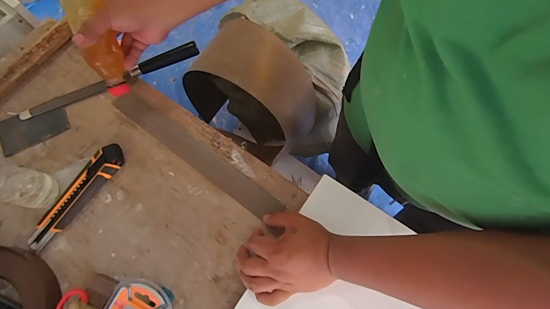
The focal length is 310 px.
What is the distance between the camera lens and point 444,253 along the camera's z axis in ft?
0.959

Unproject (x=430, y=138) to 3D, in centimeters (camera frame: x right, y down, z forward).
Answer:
(12.4, -1.3, 24.7)

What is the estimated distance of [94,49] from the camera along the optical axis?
457 mm

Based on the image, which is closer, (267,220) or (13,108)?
(267,220)

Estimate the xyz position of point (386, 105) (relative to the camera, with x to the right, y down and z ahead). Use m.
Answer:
(0.104, -0.046, 0.290)

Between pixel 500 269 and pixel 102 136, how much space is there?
1.858 ft

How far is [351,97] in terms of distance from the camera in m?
0.493

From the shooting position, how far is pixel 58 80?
56.4 centimetres

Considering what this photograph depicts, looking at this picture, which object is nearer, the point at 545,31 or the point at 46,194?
the point at 545,31

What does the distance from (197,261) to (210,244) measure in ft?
0.102

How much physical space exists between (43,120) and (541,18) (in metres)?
0.663

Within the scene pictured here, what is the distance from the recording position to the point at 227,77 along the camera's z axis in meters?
0.686

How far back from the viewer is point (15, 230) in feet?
1.599

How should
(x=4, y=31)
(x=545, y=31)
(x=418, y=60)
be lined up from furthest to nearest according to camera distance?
1. (x=4, y=31)
2. (x=418, y=60)
3. (x=545, y=31)

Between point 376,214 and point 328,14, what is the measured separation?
1.293 m

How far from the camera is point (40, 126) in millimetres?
539

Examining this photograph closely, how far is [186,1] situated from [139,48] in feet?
0.427

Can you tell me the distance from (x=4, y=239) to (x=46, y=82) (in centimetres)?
27.6

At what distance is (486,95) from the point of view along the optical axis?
0.203 metres

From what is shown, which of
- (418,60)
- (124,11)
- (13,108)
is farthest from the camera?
(13,108)

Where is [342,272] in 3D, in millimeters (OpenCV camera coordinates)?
(81, 142, 372)

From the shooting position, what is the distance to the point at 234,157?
512mm

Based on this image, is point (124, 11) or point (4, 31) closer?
point (124, 11)
